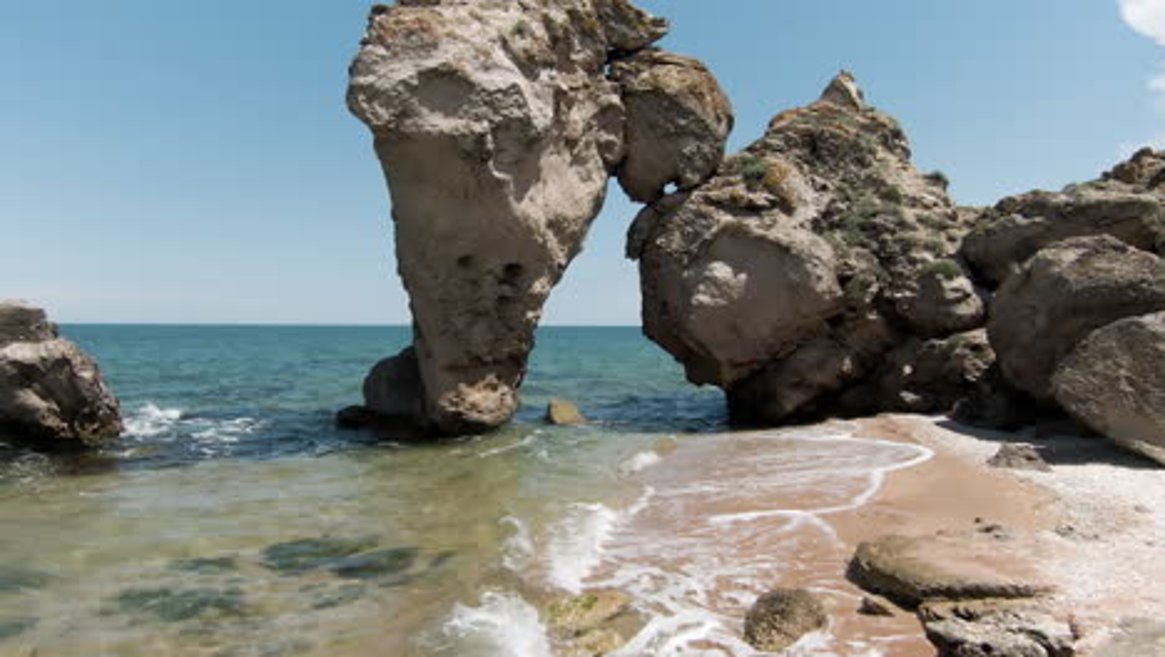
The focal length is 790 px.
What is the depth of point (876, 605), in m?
6.359
